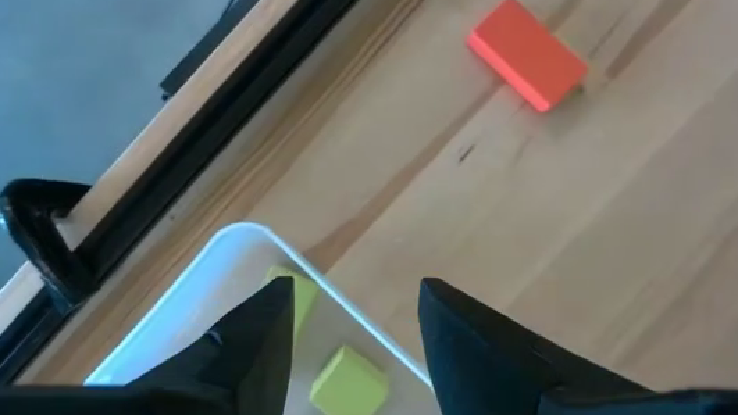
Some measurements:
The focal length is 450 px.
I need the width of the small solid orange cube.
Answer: About 33 mm.
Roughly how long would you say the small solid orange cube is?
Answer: About 60 mm.
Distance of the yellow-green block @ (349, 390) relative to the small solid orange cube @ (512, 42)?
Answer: About 206 mm.
